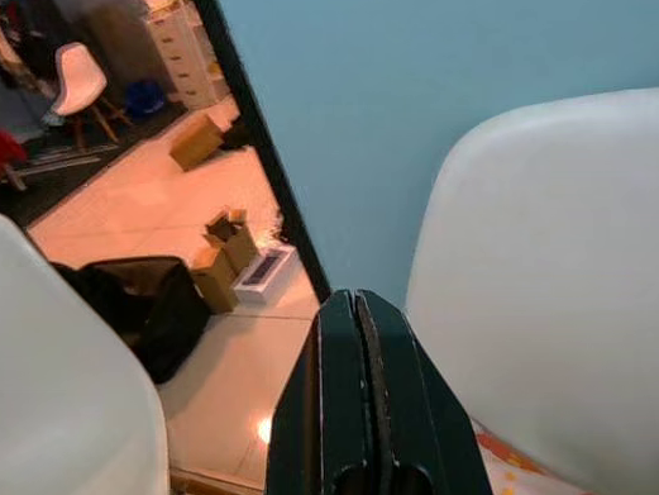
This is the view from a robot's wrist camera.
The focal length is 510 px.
> I'd like the distance from the camera to the surface at (554, 493).
A) 88.9 cm B) 19.6 cm C) 41.7 cm D) 189.3 cm
C) 41.7 cm
> How much larger is the depth of the surface at (429, 147) than that of the surface at (573, 29)?
A) 6.0 cm B) 10.0 cm C) 16.4 cm
B) 10.0 cm
> Range to the surface at (296, 415)?
A) 14.6 cm B) 3.9 cm C) 7.6 cm
C) 7.6 cm
> What is the true 3D distance from the surface at (429, 147) to the surface at (294, 410)?
A) 38.7 cm B) 67.9 cm C) 12.6 cm D) 22.1 cm
A) 38.7 cm
> Tell me whether the surface at (545, 434) is closer to the camera than the surface at (115, 486).
A) Yes B) No
A) Yes
> At what distance from the camera does the surface at (294, 410) appear?
A) 7.7 cm B) 14.6 cm
A) 7.7 cm
